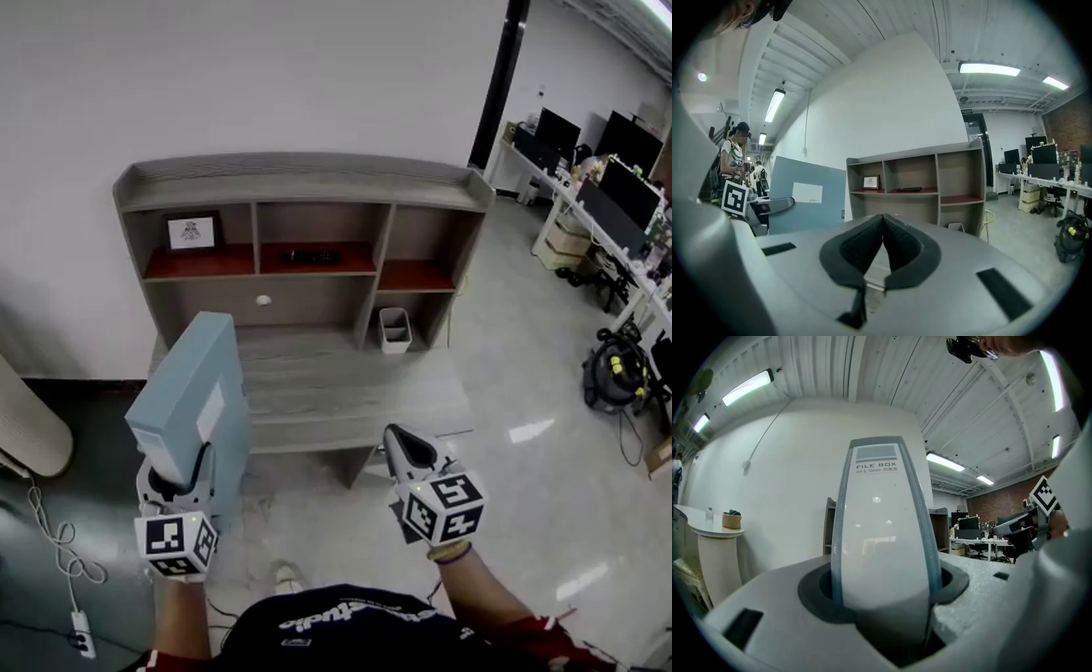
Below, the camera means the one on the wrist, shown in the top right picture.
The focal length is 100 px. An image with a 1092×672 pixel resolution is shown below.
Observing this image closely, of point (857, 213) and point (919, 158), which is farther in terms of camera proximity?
point (857, 213)

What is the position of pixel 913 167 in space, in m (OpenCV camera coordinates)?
(0.216, 0.002, 0.647)

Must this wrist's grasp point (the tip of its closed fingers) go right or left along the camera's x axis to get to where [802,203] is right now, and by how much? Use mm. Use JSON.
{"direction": "left", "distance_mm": 223}

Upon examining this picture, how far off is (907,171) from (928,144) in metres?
0.23

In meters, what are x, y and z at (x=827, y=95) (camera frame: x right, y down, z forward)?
(-0.764, -1.000, 1.107)

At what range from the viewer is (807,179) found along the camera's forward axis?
0.25 m

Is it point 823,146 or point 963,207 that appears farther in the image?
point 823,146

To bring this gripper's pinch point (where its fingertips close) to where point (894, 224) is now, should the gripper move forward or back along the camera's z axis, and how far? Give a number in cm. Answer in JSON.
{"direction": "back", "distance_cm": 2.4}

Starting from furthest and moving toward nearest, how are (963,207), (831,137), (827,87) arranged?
1. (827,87)
2. (831,137)
3. (963,207)

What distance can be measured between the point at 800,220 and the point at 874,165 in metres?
0.61

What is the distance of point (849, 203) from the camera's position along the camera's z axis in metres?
0.92

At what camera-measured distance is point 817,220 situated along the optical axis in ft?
0.85

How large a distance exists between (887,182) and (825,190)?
0.41 meters

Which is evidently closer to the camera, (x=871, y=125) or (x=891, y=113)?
(x=891, y=113)

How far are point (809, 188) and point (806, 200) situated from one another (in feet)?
0.13

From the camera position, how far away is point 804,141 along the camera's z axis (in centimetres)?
134.6

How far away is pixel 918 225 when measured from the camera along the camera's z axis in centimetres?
7.5

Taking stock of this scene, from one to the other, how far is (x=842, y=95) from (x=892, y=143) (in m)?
0.87

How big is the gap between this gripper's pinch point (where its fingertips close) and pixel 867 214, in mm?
798

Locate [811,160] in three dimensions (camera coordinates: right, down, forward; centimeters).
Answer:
(-101.7, -9.0, 124.2)

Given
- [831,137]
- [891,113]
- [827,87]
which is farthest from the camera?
[827,87]

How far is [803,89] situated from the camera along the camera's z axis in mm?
1299

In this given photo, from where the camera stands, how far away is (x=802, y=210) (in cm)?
22.8

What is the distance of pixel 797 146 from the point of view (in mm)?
1470

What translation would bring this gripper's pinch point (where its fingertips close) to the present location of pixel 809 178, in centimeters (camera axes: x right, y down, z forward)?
(-21.1, -1.6, 15.2)

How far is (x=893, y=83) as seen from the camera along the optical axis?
706 mm

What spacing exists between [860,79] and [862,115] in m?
0.48
